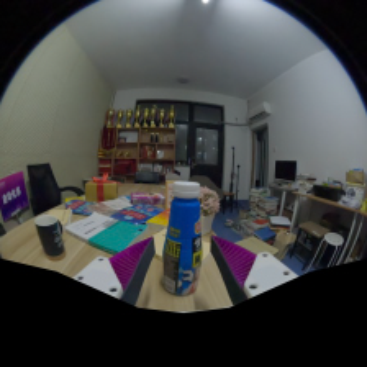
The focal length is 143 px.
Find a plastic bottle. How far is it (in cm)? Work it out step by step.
Location: (184, 243)
Edge pixels: (166, 237), (201, 239)
Apparent span = √((201 - 166)² + (239 - 237)²) = 35 px
Real span ≈ 4.9 cm
Distance from the camera = focal length · real span / apparent span = 143 · 4.9 / 35 = 20.0 cm
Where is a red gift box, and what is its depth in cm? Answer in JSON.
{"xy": [102, 189], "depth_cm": 71.4}
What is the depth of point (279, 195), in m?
2.431
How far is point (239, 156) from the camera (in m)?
3.666
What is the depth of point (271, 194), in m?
2.733
